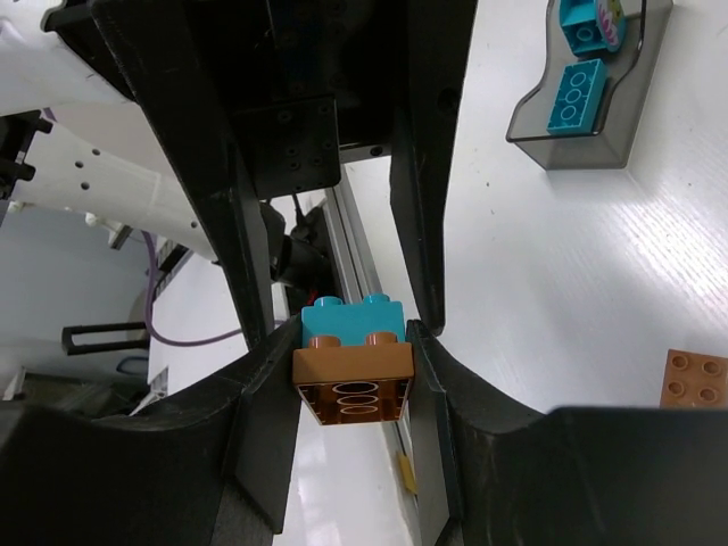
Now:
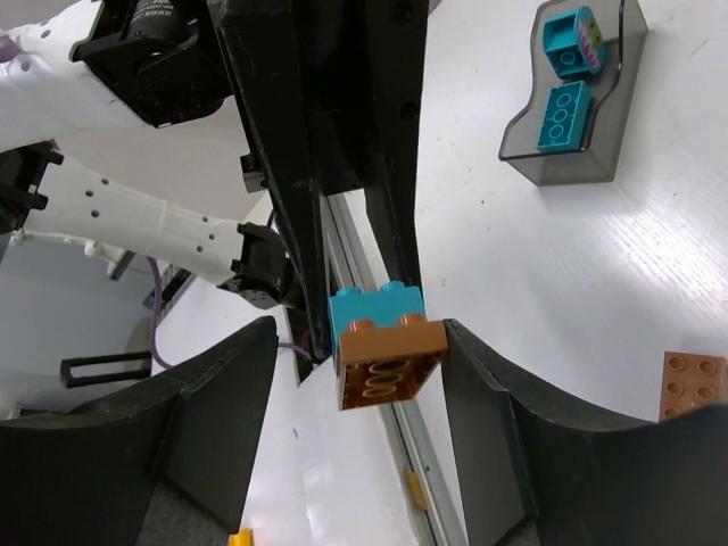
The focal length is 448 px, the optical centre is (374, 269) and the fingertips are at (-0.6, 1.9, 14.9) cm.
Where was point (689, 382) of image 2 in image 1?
[692, 383]
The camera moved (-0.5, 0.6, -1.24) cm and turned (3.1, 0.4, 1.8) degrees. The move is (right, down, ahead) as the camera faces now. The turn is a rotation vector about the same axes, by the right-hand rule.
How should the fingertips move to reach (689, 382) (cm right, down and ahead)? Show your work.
Same point in image 1: (692, 383)
Lens distortion: small
Corrected for the turn = (692, 383) rotated by (-3.1, -0.4, -1.8) degrees = (696, 398)
Shift in y = 398 - 382 = 16 px
Pixels from centre = 398 - 269 = 129 px
Depth = (focal length · move down - pixels from centre · move ahead) / shift = (448 · 0.6 - 129 · (-1.24)) / 16 = (268.8 - (-159.96)) / 16 = 428.76 / 16 = 26.8 cm
Right of the camera ≈ 19.2 cm
Down from the camera ≈ 6.9 cm
Offset = (right, down, depth) - fingertips = (19.2, 6.9, 26.8) - (-0.6, 1.9, 14.9) = (19.8, 5.0, 11.9) cm
Is that point where the fingertips would close? no
